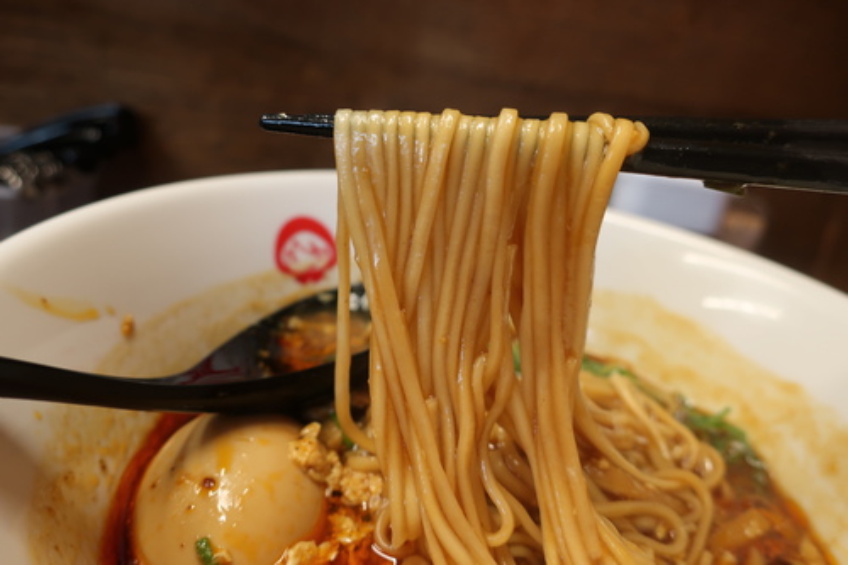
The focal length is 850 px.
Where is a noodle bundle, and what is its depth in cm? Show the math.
Location: (463, 331)
Edges: (423, 114), (575, 562)
Span in the image = sqrt((575 - 423)^2 + (562 - 114)^2) = 473 px
Physical span ≈ 10.5 cm
Distance = focal length * physical span / span in the image = 850 * 10.5 / 473 = 18.9 cm
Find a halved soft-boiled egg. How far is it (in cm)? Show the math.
Location: (226, 492)
Edges: (133, 516), (304, 474)
Span in the image = sqrt((304 - 133)^2 + (516 - 474)^2) = 176 px
Physical span ≈ 4.2 cm
Distance = focal length * physical span / span in the image = 850 * 4.2 / 176 = 20.3 cm
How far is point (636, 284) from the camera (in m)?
0.270
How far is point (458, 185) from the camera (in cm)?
17.9
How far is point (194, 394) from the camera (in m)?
0.201
